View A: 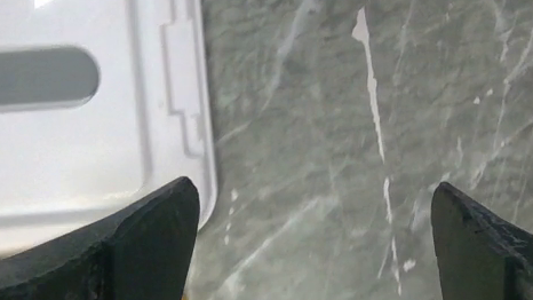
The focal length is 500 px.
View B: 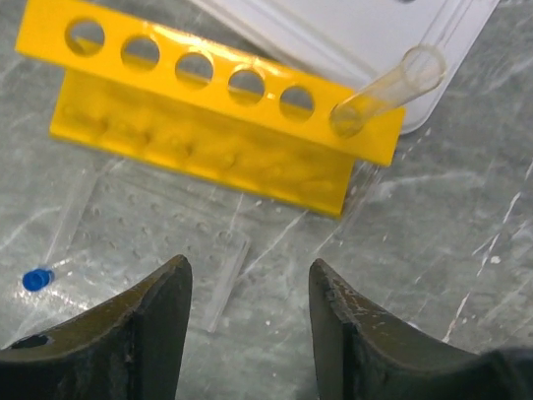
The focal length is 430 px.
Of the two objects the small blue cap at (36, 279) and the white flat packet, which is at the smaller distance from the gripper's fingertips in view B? the small blue cap
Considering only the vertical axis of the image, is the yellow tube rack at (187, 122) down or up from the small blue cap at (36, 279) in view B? up
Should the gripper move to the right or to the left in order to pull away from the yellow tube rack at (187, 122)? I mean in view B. right
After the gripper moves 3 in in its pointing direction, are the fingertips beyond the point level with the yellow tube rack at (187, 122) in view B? nope
